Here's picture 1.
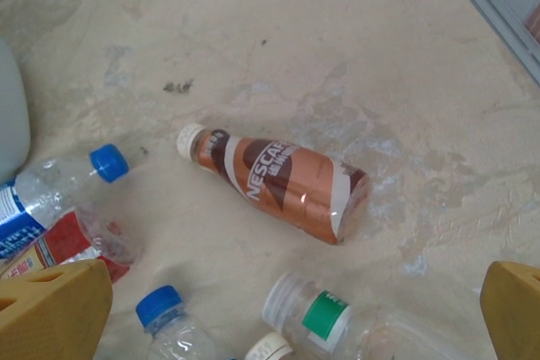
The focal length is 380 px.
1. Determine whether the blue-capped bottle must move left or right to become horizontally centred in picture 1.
right
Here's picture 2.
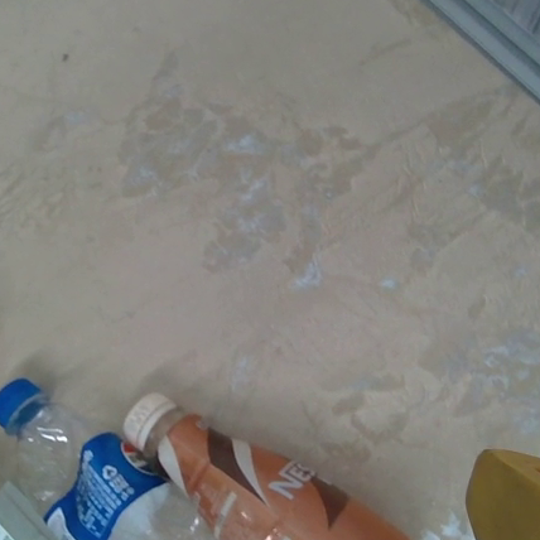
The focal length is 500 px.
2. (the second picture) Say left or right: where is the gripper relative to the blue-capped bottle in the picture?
right
